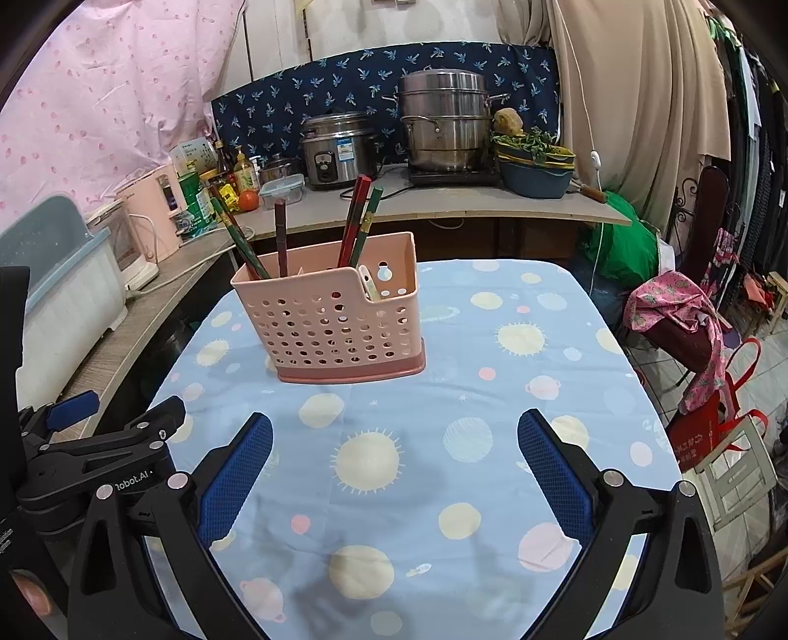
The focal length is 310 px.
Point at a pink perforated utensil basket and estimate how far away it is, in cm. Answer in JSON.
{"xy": [321, 332], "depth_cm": 30.6}
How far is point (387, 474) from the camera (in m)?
0.259
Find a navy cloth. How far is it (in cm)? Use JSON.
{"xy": [261, 116], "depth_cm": 96.0}
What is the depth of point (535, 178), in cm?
68.1
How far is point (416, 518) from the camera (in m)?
0.224
